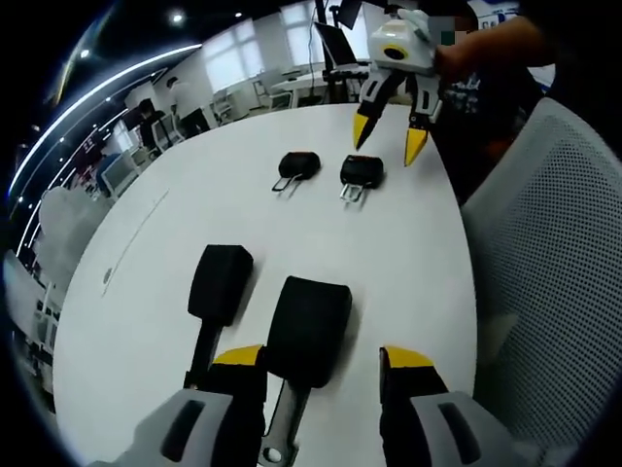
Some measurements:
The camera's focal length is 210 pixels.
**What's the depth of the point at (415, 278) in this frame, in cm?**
16.4 cm or so.

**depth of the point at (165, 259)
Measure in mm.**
Depth: 237 mm.

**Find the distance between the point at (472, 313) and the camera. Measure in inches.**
About 5.2 in.

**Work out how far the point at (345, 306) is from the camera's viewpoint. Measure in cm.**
I'd estimate 13.6 cm.

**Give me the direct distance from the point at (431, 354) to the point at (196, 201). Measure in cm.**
approx 38.4 cm

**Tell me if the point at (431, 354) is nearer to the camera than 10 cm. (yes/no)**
No.

